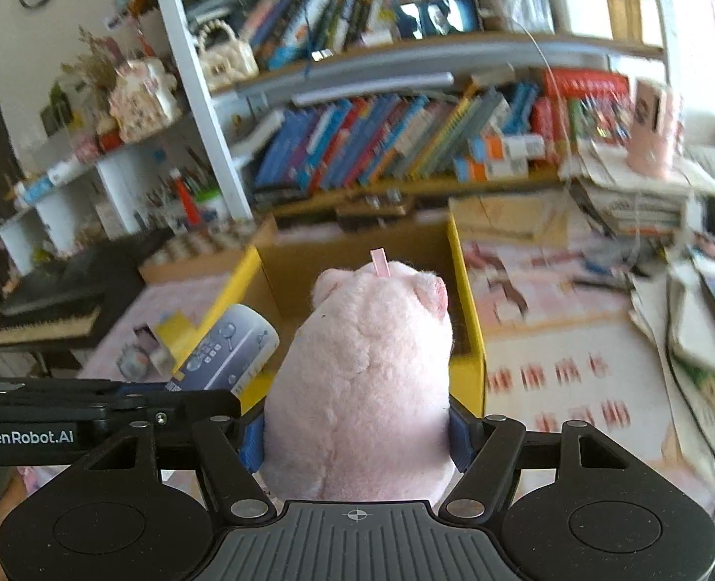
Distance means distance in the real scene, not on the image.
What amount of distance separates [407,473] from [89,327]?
2.546 feet

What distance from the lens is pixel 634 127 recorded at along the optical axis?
1.454 ft

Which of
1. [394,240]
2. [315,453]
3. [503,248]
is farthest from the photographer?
[503,248]

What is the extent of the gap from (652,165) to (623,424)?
0.450 m

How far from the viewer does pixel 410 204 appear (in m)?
0.611

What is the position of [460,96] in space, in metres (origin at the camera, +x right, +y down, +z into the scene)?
(0.204, -0.390, 0.642)

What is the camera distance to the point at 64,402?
87 mm

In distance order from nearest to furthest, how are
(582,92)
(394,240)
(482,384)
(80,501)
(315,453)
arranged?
1. (80,501)
2. (315,453)
3. (482,384)
4. (394,240)
5. (582,92)

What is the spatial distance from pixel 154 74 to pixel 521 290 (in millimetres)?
788

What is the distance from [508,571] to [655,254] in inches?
22.46

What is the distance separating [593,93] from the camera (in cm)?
57.3

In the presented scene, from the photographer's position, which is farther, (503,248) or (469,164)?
(469,164)

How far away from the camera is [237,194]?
0.732 m

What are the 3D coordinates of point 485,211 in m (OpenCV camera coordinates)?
(0.225, -0.142, 0.618)

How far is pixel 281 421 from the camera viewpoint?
0.101 m

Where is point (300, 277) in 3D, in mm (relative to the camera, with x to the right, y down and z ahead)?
(-69, -17, 449)

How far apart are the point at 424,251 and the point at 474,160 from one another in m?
0.356

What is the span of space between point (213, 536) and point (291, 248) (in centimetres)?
39.6

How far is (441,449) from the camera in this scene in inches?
3.95

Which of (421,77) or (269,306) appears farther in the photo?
(421,77)

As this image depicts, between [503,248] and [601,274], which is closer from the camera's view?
[601,274]

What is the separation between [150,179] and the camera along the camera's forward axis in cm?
98.5

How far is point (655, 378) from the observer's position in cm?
27.6
